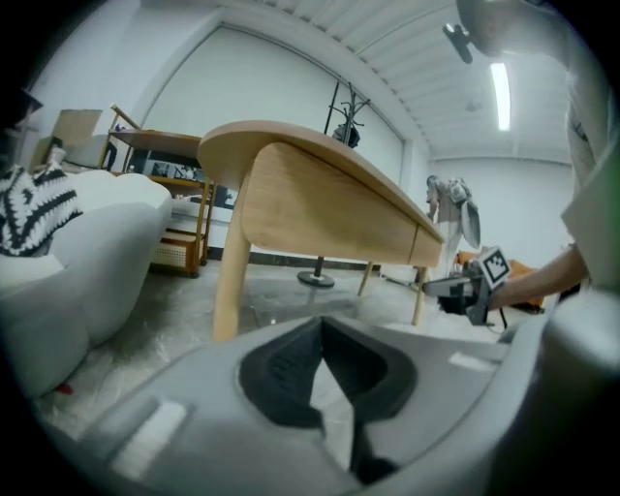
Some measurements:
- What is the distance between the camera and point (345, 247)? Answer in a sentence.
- Point (345, 247) appears at a camera distance of 230 millimeters.
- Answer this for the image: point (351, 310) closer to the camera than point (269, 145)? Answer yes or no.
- No.
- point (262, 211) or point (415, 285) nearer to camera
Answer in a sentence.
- Between point (262, 211) and point (415, 285), the one closer to the camera is point (262, 211).
